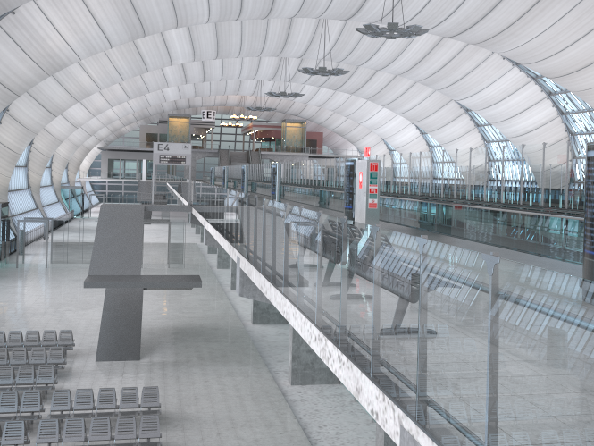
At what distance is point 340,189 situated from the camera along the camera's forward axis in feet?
106

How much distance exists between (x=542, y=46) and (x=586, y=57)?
294 cm

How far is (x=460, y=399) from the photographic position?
12.8 ft

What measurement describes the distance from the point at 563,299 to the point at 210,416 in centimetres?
1925

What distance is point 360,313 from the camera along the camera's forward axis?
582 centimetres

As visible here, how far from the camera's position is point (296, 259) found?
27.9 feet

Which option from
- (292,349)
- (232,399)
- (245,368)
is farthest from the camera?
(245,368)

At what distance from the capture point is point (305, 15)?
169ft

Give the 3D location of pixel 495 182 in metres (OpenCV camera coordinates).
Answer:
(4.63, -0.93, 18.21)

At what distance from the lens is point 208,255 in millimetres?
62950

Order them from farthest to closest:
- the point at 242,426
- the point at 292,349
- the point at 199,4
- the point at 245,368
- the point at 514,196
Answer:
the point at 199,4 > the point at 245,368 > the point at 292,349 > the point at 242,426 > the point at 514,196

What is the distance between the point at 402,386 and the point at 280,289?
4743 mm

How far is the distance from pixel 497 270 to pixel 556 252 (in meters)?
9.43

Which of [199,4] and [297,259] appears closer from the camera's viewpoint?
[297,259]

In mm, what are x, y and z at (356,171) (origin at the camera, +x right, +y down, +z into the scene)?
(1507, -1302, 19806)

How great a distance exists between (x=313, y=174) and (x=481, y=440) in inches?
1424

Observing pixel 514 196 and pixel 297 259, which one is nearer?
pixel 297 259

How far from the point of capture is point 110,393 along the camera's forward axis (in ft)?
67.3

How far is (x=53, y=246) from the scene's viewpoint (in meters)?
51.8

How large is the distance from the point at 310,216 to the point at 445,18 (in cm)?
4508

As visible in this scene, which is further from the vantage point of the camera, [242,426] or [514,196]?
[242,426]

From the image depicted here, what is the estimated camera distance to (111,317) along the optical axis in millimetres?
29749

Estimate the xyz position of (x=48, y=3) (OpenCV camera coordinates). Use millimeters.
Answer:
(-13034, -11568, 41928)
